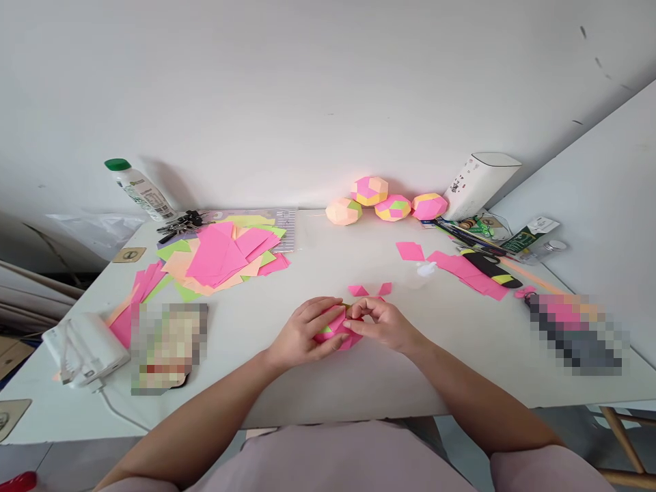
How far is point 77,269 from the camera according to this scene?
823 mm

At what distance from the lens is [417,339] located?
277 mm

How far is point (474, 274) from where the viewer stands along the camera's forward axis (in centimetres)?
48.4

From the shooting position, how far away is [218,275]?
18.34 inches

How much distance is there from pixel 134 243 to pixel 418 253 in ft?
2.311

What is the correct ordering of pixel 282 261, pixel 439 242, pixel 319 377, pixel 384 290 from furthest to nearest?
1. pixel 439 242
2. pixel 282 261
3. pixel 384 290
4. pixel 319 377

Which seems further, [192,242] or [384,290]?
[192,242]

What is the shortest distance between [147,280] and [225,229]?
0.733 feet

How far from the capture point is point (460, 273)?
0.486 m

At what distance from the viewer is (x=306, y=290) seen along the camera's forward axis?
445 millimetres

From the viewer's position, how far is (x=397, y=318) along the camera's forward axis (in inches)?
11.55

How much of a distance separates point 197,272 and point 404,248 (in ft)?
1.583

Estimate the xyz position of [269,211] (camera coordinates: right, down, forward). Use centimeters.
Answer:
(-17.1, -13.6, 64.3)

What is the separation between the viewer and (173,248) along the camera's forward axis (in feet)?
1.716

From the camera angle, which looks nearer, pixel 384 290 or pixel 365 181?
pixel 384 290

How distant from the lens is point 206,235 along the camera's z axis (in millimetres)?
551

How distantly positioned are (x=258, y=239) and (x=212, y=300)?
211mm

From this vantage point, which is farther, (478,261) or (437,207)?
(437,207)

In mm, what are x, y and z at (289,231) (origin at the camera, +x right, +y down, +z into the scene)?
(-103, -52, 581)

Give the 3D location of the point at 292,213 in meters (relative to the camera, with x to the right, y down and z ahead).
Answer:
(-0.103, -0.123, 0.629)

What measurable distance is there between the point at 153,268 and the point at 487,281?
0.732 meters

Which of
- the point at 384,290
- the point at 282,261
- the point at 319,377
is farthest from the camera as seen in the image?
the point at 282,261

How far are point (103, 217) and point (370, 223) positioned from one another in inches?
28.25
